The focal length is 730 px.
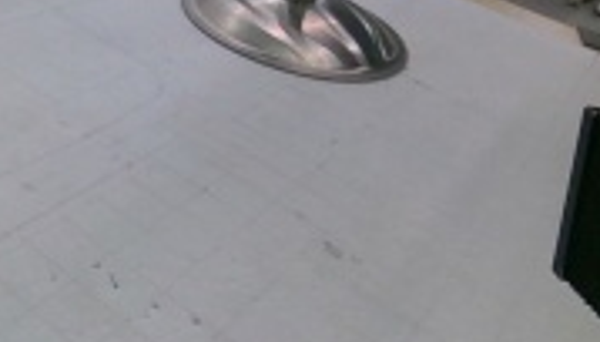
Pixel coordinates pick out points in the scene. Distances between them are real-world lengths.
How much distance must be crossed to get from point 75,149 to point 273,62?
15.7 centimetres

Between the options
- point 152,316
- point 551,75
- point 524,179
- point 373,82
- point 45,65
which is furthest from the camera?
point 551,75

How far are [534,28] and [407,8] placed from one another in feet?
0.367

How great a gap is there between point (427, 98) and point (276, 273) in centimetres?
20.8

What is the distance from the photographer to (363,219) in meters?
0.328

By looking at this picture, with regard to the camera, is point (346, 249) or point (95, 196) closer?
point (95, 196)

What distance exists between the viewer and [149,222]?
28.0 centimetres

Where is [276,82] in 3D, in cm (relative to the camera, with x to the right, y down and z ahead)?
(-1.4, -5.0, 41.2)

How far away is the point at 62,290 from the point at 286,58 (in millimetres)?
231

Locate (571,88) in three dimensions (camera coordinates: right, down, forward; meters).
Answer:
(0.178, -0.057, 0.536)

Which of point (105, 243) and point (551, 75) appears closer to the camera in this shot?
point (105, 243)

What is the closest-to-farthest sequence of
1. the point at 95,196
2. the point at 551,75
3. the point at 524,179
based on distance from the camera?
the point at 95,196, the point at 524,179, the point at 551,75

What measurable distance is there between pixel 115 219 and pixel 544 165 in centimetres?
24.7

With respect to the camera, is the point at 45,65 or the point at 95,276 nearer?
the point at 95,276

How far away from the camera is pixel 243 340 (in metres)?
0.249

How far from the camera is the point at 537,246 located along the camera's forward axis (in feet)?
1.157

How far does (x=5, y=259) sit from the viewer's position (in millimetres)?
239

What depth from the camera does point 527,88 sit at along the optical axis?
0.513m

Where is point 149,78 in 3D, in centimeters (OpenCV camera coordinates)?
(-7.8, -4.8, 37.3)

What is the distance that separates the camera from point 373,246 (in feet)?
1.033

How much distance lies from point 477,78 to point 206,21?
18.3cm

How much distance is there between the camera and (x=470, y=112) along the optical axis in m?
0.453

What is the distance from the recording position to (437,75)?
0.488 meters
